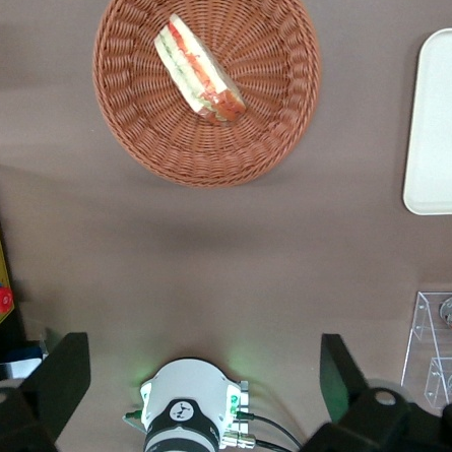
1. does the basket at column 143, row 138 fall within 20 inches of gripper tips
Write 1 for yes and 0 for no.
1
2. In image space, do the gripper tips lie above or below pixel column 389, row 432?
above
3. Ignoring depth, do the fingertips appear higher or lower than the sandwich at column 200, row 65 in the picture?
lower
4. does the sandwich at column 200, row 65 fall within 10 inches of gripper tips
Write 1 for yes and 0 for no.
0
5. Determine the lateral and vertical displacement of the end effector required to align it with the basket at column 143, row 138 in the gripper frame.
left 4.6 inches; up 3.6 inches
